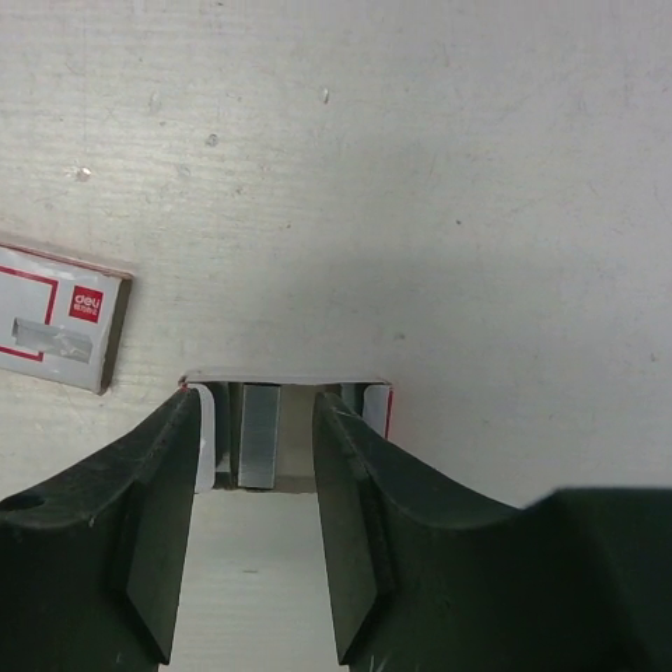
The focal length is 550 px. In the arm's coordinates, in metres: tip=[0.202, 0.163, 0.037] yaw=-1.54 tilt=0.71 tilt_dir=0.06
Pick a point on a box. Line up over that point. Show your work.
Box: at (11, 304)
Spot straight below the gripper: (258, 377)
Error right in the picture ≈ -0.076 m
Error up in the picture ≈ 0.024 m
Picture right, in the arm's axes = (cos(yaw), sin(yaw)) = (cos(-1.54), sin(-1.54)) = (0.031, -1.000)
Picture up, in the arm's axes = (-sin(yaw), cos(yaw)) = (1.000, 0.031)
Move = error right × picture right + error up × picture up = -0.076 × (0.031, -1.000) + 0.024 × (1.000, 0.031) = (0.022, 0.077) m
Goal = tip + move = (0.202, 0.163) + (0.022, 0.077) = (0.224, 0.240) m
Distance to move = √(0.022² + 0.077²) = 0.080 m
Already lined up (within 0.02 m)? 0.080 ≥ 0.02, so no
